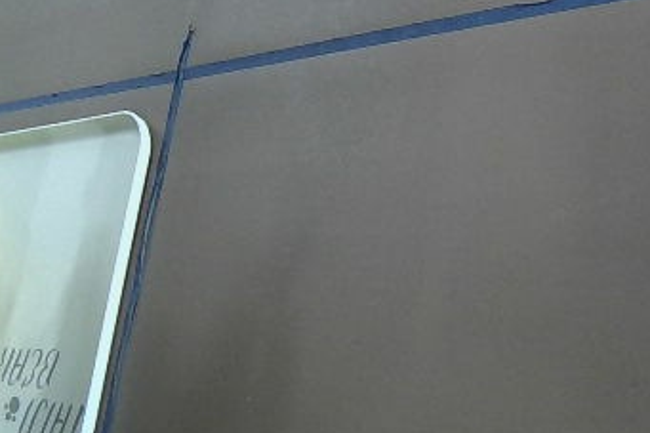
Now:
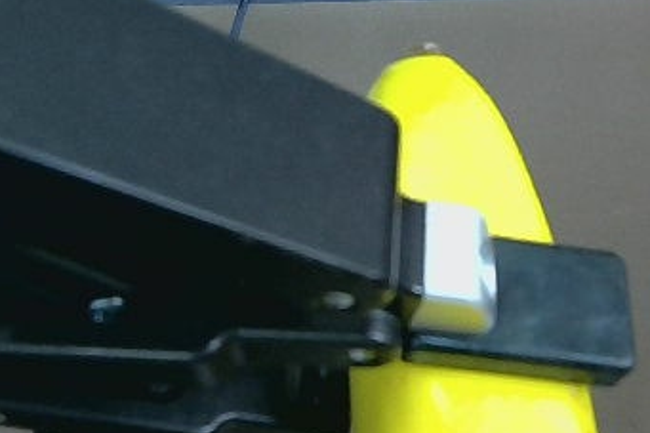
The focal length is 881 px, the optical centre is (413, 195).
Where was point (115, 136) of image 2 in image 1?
moved
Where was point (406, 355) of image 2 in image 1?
moved
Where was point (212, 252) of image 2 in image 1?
moved
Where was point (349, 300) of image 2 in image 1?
moved
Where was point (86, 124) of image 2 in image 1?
moved
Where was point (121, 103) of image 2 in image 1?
moved
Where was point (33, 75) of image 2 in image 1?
moved
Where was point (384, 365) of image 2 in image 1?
moved
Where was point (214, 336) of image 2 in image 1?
moved
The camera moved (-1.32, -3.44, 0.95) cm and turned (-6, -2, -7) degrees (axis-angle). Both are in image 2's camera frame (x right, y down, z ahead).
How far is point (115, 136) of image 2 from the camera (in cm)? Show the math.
Same point in image 1: it moved, so can't triangulate
Estimated depth ~ 11.1 cm
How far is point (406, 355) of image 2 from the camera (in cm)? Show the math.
Same point in image 1: it moved, so can't triangulate
Estimated depth ~ 14.1 cm
